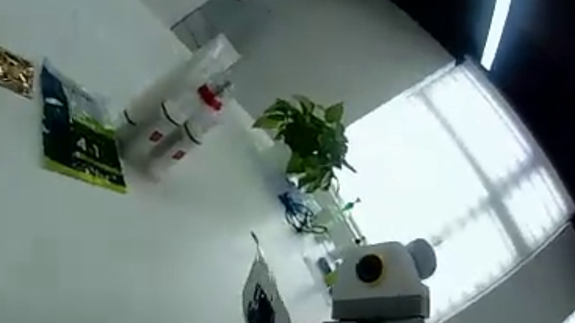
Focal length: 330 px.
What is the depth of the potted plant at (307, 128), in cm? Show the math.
True span ≈ 31.8 cm
Opposite edges: (289, 101), (335, 170)
Span in pixels = √((335 − 289)² + (170 − 101)²) = 83 px
Depth = focal length × true span / span in pixels = 330 × 31.8 / 83 = 126.4 cm
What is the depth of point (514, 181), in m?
2.058
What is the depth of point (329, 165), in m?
1.217
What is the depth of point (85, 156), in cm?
31.4
